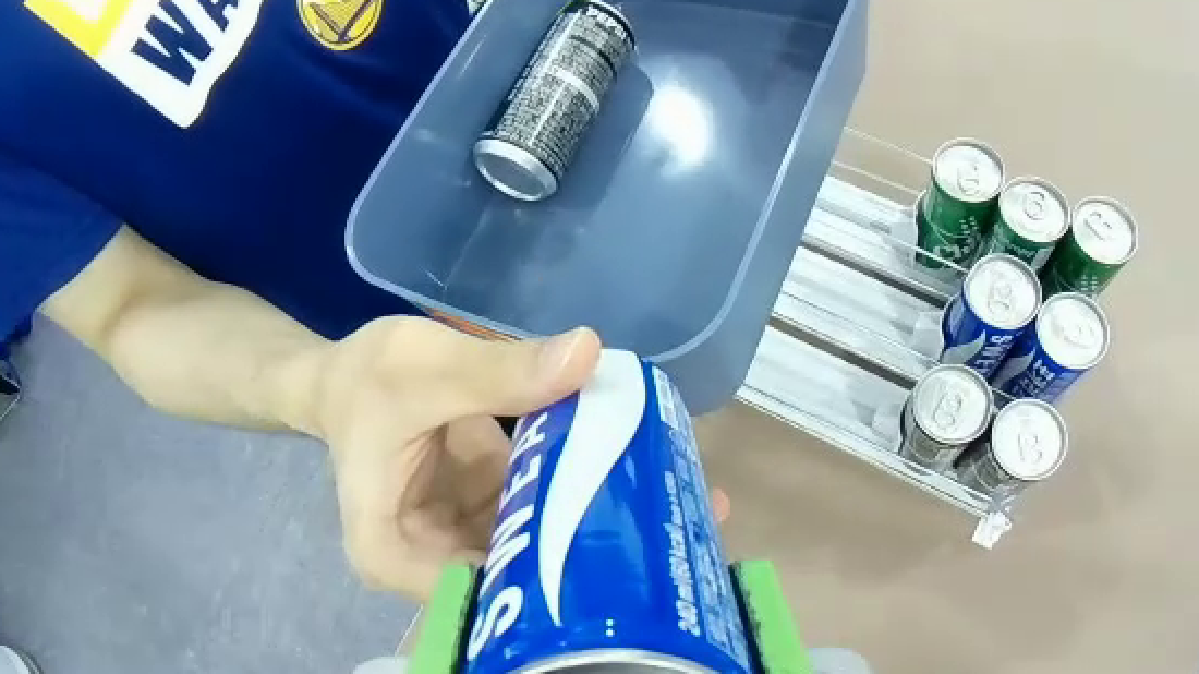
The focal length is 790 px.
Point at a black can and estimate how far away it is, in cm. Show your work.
Location: (559, 94)
Endpoints: (520, 79), (594, 120)
Size in pixels = sqrt((594 - 520)^2 + (120 - 79)^2) = 85 px
True size ≈ 5.2 cm
Distance = focal length * true size / size in pixels = 790 * 5.2 / 85 = 48.3 cm
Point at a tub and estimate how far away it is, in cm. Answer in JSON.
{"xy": [772, 245], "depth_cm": 35.4}
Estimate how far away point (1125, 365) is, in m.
0.55
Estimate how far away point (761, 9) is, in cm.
49.0
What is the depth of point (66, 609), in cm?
172.4
